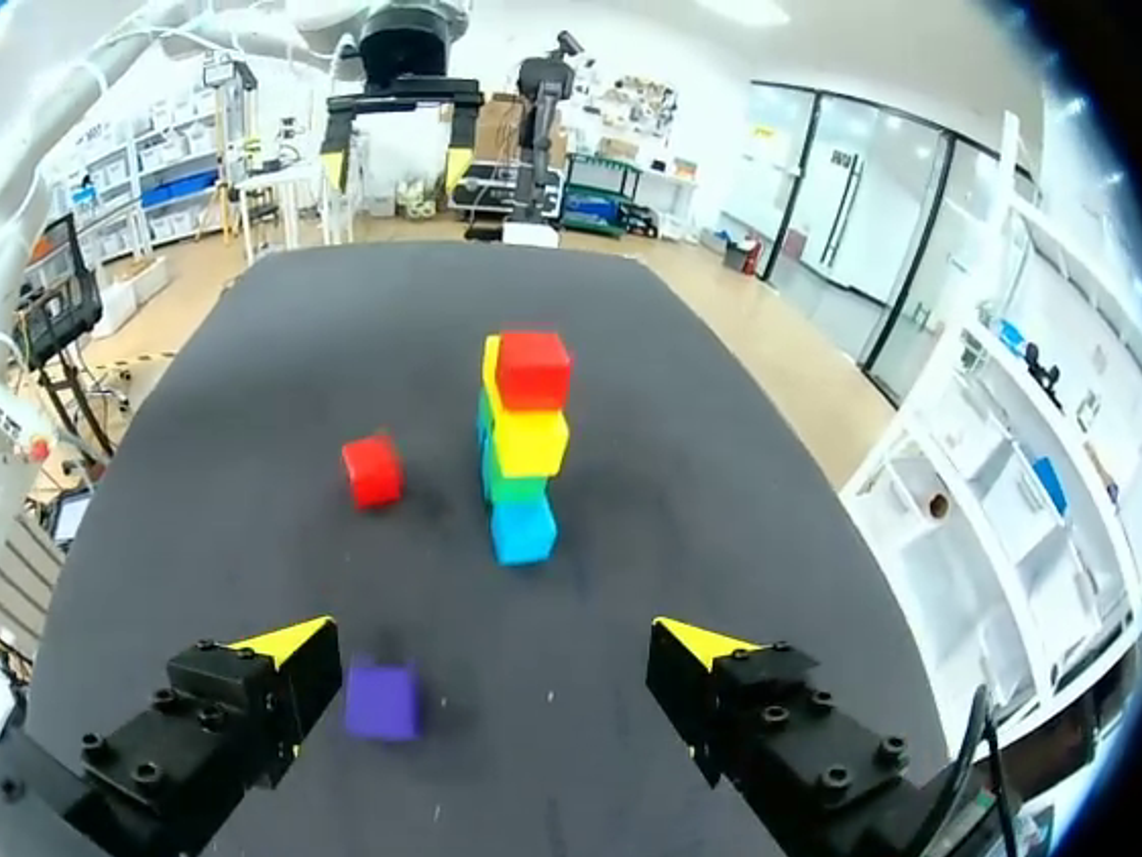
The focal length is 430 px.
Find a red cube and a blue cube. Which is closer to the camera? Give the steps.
Red cube: at (534, 365), depth ≈ 19.4 cm
Blue cube: at (522, 524), depth ≈ 24.0 cm
Comparison: 19.4 < 24.0
Closer to the camera: red cube
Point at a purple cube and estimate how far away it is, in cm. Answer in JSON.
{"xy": [381, 691], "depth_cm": 16.6}
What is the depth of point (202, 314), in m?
1.889
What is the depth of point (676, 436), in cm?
36.1
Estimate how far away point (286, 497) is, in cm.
26.6
